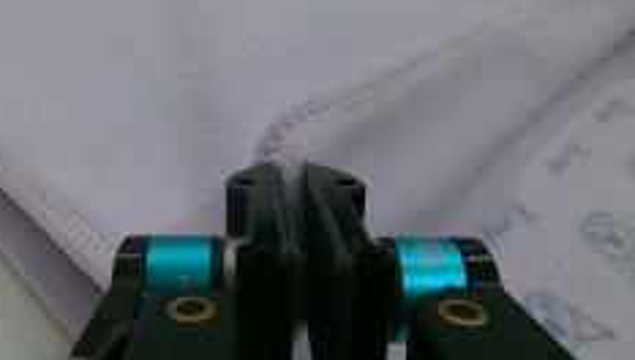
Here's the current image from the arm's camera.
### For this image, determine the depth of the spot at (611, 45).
Close to 29.8 cm.

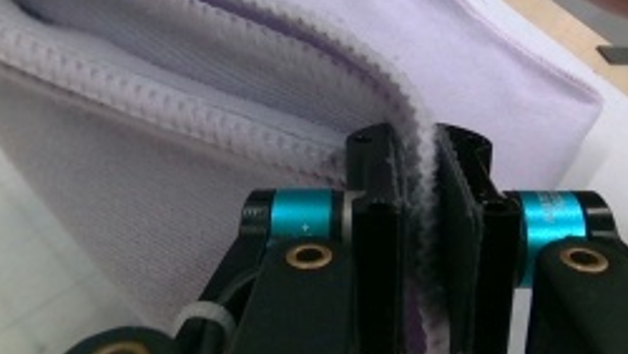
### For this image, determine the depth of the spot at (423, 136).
Close to 9.3 cm.

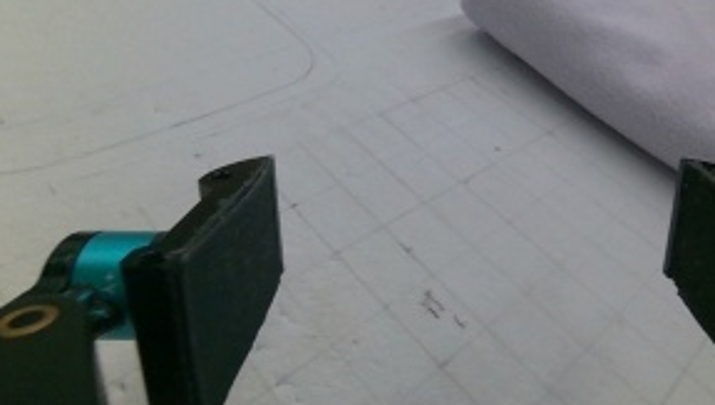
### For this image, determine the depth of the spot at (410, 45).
Close to 26.7 cm.

